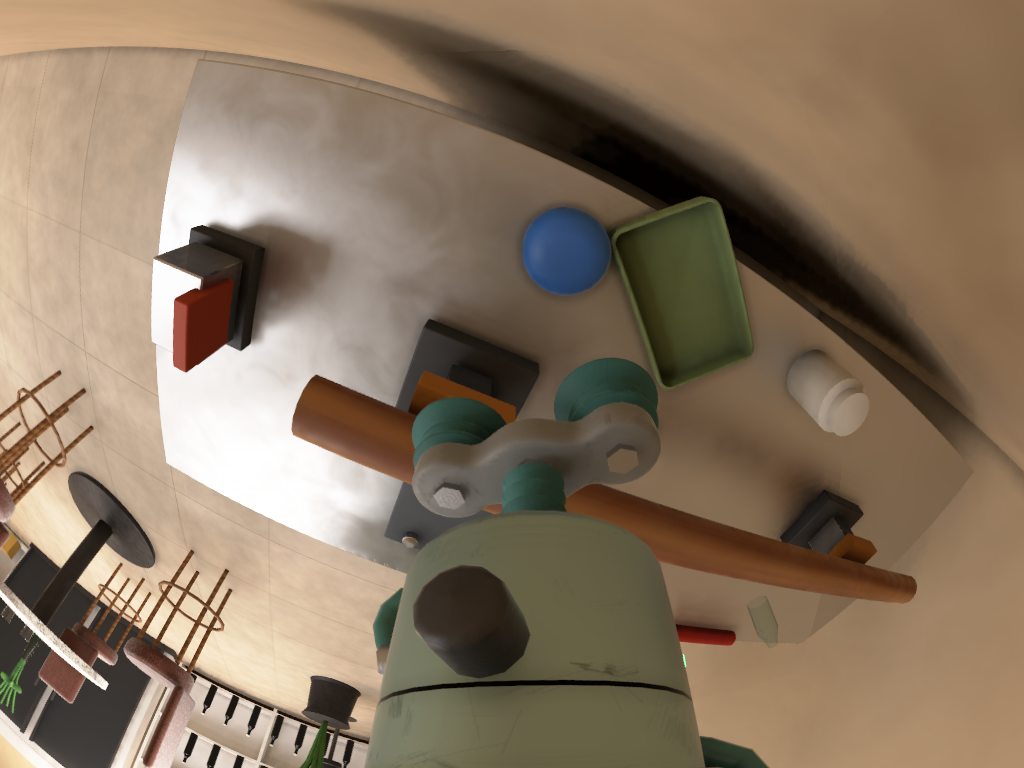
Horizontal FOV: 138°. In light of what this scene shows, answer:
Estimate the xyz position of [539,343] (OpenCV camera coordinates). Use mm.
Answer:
(23, -33, 347)

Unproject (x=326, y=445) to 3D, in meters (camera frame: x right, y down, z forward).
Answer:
(-0.116, 0.038, 0.247)

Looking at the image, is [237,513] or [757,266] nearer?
[757,266]

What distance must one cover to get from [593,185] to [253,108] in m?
0.287

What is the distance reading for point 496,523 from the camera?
65mm

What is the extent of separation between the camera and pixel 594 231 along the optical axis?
0.898 ft

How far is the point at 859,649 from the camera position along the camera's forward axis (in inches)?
23.06

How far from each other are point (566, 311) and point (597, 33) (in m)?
0.209

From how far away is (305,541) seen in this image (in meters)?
1.735

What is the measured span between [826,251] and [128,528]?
11.244 feet

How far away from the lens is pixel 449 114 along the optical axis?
0.932m

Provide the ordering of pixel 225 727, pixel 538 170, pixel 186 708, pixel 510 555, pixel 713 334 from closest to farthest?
pixel 510 555 → pixel 538 170 → pixel 713 334 → pixel 186 708 → pixel 225 727

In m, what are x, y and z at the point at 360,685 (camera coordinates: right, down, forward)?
(-1.207, 2.403, 2.640)

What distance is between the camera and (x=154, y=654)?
4.157 feet

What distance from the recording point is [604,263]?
28.5 cm

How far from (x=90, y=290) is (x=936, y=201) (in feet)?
7.555

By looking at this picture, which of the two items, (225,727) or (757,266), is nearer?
(757,266)

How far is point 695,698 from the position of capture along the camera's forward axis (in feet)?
3.155

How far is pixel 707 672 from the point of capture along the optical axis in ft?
3.223

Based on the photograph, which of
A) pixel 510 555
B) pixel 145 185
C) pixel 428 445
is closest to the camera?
pixel 510 555

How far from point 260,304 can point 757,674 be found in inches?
52.01

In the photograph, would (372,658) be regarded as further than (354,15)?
Yes

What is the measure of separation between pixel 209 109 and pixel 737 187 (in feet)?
1.742
